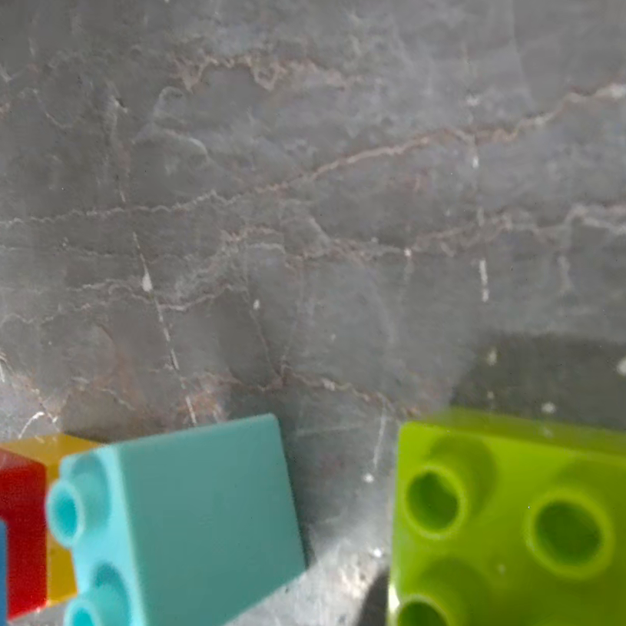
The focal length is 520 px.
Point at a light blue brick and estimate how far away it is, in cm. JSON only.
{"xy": [171, 513], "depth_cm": 8.5}
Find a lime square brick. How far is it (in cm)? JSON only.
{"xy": [524, 501], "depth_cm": 6.2}
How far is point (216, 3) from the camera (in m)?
0.112
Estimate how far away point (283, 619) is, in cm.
10.9
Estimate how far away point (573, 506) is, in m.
0.060
